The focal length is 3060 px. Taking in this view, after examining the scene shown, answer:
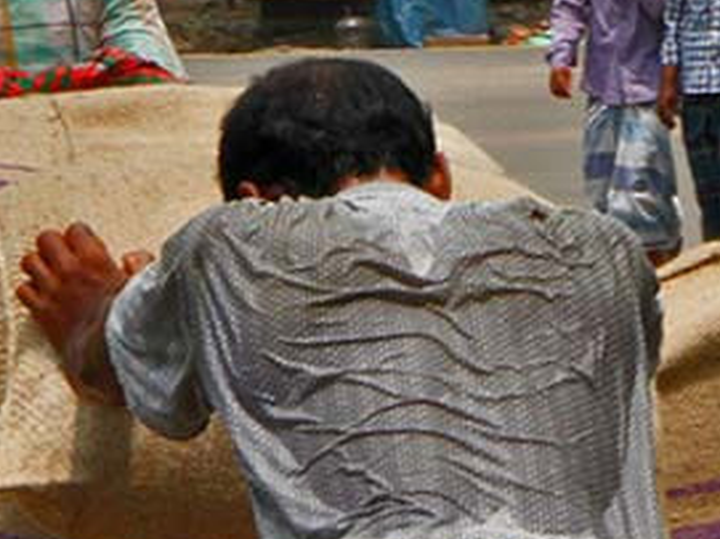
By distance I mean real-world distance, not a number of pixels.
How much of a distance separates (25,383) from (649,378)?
71 cm

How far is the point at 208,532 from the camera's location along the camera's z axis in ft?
10.8

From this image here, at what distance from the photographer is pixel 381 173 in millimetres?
3003

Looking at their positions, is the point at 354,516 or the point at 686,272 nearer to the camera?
the point at 354,516

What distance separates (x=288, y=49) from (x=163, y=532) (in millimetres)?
21850

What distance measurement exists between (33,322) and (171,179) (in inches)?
16.1

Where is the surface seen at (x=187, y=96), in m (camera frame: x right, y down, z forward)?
(-0.24, -0.24, 4.27)

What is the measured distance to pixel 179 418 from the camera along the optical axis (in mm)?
2992

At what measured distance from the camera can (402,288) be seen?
2.82m

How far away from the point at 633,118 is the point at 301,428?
7.54 m

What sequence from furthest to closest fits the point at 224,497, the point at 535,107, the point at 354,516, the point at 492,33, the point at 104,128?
the point at 492,33
the point at 535,107
the point at 104,128
the point at 224,497
the point at 354,516

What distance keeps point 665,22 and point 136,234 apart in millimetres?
6653

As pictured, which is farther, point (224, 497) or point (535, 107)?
point (535, 107)

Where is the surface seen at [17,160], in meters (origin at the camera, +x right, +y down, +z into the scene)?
(-0.48, -0.15, 4.26)

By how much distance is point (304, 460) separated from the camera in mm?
2801

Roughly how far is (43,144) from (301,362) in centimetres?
152

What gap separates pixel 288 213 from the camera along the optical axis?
2879 millimetres

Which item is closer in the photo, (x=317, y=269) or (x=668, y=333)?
(x=317, y=269)

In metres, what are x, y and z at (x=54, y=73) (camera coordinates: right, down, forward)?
(-0.47, -0.30, 4.71)

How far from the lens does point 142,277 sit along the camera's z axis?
3006mm

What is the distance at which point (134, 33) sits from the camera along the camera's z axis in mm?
5059

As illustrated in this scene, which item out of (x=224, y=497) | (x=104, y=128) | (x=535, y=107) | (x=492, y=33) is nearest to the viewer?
(x=224, y=497)

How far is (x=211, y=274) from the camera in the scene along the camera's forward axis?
2885mm
